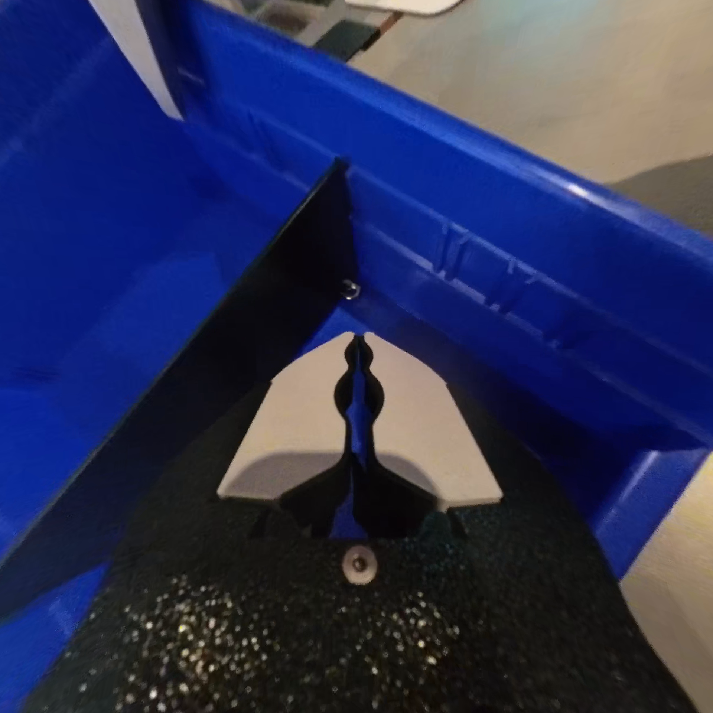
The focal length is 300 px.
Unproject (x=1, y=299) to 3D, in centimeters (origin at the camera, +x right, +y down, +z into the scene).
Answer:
(-19.5, -3.1, 16.4)

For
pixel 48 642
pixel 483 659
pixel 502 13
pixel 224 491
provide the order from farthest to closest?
pixel 502 13 > pixel 48 642 > pixel 224 491 > pixel 483 659

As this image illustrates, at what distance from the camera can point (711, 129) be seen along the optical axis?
168 mm

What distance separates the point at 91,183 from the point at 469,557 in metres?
0.236

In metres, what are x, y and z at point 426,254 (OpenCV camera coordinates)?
(0.027, -0.040, 0.116)

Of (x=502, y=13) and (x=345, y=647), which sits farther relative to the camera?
(x=502, y=13)

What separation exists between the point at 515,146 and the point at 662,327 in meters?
0.056

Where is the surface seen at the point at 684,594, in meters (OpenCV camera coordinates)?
(0.123, 0.089, 0.112)

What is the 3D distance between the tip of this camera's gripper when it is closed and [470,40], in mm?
334

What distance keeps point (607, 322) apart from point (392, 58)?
39.1 centimetres

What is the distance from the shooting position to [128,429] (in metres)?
0.097

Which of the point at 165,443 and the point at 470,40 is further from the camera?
the point at 470,40

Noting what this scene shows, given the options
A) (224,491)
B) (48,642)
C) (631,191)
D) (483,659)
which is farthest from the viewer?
(631,191)

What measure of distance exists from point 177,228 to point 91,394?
12.6cm

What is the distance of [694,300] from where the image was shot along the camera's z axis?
0.207ft

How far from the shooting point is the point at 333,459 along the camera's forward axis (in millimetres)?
71

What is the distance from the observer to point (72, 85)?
0.452 feet

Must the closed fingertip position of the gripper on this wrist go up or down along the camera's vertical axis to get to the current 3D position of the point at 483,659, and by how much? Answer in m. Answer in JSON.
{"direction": "down", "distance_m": 0.050}

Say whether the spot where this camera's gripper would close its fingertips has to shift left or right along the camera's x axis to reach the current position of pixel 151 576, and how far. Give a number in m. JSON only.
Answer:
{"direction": "left", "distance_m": 0.035}

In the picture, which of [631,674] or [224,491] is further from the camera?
[224,491]

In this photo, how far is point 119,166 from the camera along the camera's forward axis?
0.167 m

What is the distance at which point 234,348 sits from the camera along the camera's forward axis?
11.3cm

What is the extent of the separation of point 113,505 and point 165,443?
0.031 m

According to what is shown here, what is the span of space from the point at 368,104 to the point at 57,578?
0.665 feet

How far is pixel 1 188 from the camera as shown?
141 mm

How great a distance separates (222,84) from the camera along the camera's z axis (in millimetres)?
119

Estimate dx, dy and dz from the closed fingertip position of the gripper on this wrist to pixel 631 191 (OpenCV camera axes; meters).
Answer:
(0.159, -0.087, 0.029)
